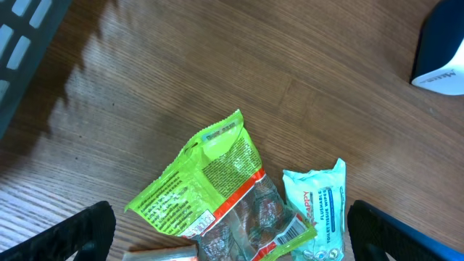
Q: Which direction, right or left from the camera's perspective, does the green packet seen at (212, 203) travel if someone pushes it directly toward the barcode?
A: right
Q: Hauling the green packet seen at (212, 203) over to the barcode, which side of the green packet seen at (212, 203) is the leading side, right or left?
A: right
